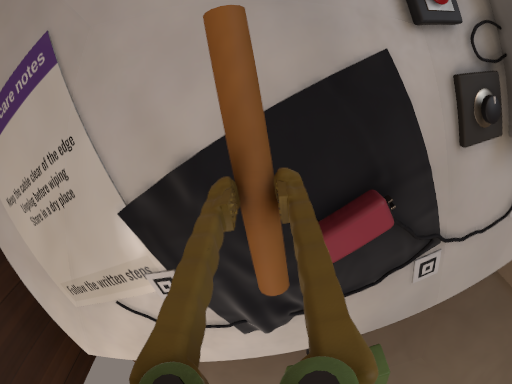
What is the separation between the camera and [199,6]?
0.236m

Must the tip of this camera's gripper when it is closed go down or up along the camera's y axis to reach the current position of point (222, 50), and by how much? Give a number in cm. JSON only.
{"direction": "up", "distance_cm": 8.3}

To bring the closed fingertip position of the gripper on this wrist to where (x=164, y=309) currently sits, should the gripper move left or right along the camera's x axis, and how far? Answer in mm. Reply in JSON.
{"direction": "left", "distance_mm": 31}

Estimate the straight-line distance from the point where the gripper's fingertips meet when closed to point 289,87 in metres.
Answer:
0.169

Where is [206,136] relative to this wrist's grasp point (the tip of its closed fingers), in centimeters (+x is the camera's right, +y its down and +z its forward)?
(-6.4, -7.0, 13.0)

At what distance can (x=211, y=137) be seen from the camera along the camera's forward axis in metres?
0.304

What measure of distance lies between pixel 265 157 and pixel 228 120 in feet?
0.110

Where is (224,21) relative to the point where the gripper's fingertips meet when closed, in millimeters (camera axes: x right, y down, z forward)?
(-19, -99, -54)

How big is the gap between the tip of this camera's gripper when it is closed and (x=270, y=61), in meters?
0.182

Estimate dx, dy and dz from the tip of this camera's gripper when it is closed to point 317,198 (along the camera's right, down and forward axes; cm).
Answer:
(8.5, 1.0, 16.0)

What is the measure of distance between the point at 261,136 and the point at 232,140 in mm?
18

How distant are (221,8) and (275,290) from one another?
0.212 m

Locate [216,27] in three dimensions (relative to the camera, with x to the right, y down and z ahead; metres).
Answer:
(-0.023, -0.098, 0.122)

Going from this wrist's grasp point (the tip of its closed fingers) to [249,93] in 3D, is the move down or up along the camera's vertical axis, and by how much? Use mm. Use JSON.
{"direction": "up", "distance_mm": 58}

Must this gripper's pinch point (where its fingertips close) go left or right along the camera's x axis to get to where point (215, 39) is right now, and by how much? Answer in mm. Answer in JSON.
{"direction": "left", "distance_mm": 25}

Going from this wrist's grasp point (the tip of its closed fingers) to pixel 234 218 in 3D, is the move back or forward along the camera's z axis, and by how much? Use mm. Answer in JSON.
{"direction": "back", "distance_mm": 25}

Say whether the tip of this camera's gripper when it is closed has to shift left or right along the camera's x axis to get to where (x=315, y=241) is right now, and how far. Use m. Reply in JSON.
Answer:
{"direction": "right", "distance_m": 0.023}

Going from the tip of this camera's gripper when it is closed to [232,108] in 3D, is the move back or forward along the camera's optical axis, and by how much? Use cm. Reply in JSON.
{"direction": "back", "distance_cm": 3.2}

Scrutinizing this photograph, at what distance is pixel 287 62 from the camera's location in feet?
0.871

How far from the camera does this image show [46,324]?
1.979ft
